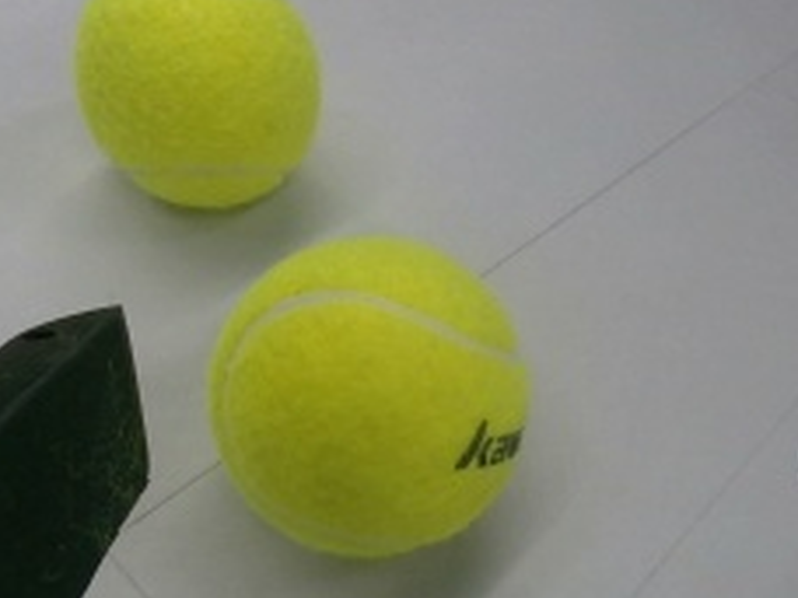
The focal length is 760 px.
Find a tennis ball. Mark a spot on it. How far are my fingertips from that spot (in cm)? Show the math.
Where the fingertips would meet: pixel (460, 376), depth ≈ 10.8 cm
Tennis ball: pixel (369, 368), depth ≈ 13.1 cm
Ahead = object depth - fingertip depth = 13.1 - 10.8 = 2.3 cm
Right of the fingertips ≈ -1.5 cm
Down from the fingertips ≈ -0.2 cm
Total distance = √(ahead² + right² + down²) = √(2.3² + (-1.5)² + (-0.2)²) = 2.8 cm
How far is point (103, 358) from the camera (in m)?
0.09
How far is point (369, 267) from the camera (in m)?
0.14
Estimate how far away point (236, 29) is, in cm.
18.7
